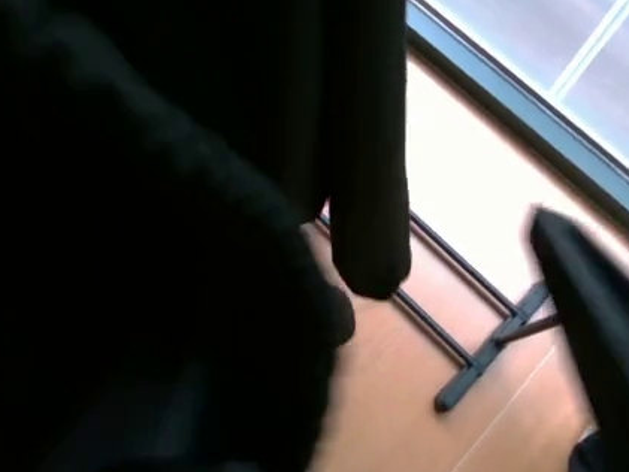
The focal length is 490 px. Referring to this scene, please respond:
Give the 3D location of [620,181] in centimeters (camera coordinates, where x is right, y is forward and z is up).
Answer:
(78.6, 116.8, 14.1)

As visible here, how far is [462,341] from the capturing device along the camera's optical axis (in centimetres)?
106.9

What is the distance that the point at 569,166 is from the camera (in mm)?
1200

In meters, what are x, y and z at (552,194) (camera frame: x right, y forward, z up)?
(0.621, 1.210, 0.108)

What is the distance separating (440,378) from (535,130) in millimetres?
686

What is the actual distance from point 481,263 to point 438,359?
0.838 ft

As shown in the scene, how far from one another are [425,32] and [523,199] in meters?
0.530

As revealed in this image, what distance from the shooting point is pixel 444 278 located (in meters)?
1.122

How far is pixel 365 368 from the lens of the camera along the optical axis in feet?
3.446

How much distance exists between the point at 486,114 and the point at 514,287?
19.31 inches

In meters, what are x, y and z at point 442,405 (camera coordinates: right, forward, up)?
(0.277, 1.008, -0.364)

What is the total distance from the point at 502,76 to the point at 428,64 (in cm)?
20.9

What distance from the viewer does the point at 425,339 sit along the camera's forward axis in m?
1.073

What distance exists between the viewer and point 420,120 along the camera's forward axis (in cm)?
127.1

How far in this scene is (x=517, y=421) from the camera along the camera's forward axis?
1.014m

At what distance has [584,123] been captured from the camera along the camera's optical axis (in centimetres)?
121.1

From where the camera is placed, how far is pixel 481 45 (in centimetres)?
129.0

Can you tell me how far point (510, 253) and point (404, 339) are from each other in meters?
0.345
